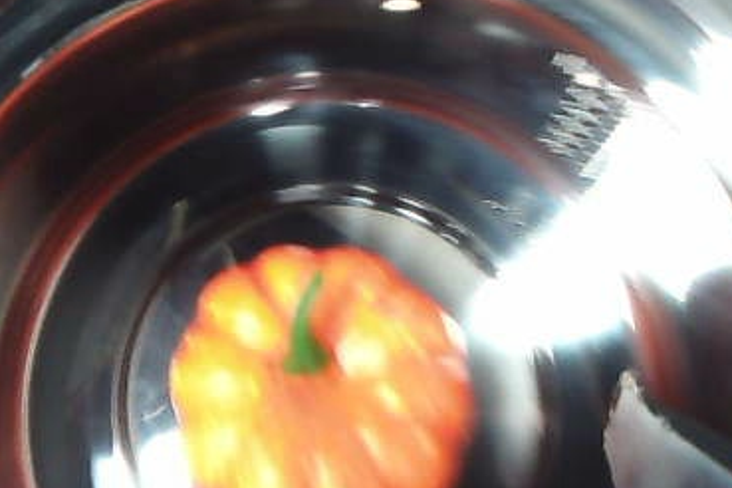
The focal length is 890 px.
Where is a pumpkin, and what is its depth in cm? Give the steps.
Location: (320, 391)
Opposite edges: (183, 435), (466, 366)
Size in pixels = sqrt((466 - 183)**2 + (435 - 366)**2) = 291 px
Actual size ~ 7.1 cm
Depth = focal length * actual size / size in pixels = 890 * 7.1 / 291 = 21.7 cm
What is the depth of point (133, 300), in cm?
29.2
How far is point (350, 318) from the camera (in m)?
0.22
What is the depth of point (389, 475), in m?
0.21
